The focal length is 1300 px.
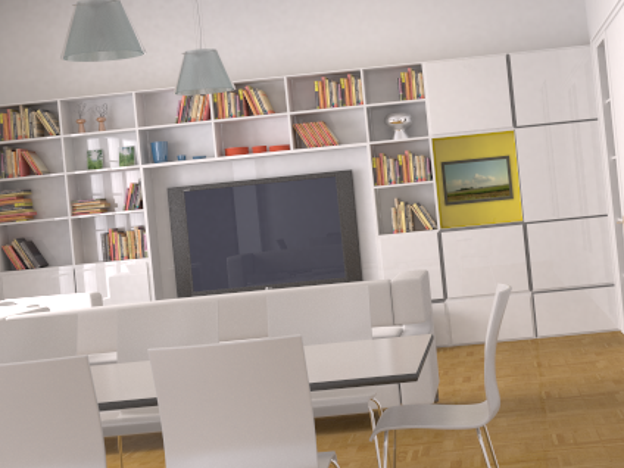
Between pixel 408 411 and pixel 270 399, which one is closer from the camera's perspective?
pixel 270 399

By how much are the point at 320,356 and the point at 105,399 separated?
0.94 meters

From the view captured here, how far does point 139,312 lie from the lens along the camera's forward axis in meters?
6.18

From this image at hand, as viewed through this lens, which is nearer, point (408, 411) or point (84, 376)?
point (84, 376)

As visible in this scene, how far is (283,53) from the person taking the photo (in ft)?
38.6

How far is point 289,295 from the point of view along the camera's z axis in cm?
609

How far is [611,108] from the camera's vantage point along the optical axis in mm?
9920

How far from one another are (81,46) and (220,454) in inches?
141

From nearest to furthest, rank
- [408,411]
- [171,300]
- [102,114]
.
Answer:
1. [408,411]
2. [171,300]
3. [102,114]

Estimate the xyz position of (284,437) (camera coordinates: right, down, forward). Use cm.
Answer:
(-8, 63, 408)

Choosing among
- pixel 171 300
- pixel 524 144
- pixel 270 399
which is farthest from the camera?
pixel 524 144

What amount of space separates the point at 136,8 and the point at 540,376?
209 inches

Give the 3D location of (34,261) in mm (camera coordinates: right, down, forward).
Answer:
(-2420, 232, 11799)

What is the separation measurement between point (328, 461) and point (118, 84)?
8137 millimetres

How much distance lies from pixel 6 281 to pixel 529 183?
4.65 meters

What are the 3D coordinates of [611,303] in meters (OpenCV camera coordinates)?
(2.57, 0.60, 11.06)

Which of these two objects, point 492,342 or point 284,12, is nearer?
point 492,342

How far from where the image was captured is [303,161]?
11.7 m

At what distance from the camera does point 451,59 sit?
11202 millimetres

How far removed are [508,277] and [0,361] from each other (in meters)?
5.86

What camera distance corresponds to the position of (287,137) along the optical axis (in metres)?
11.7

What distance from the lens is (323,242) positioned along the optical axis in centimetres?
1161

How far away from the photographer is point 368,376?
444 cm
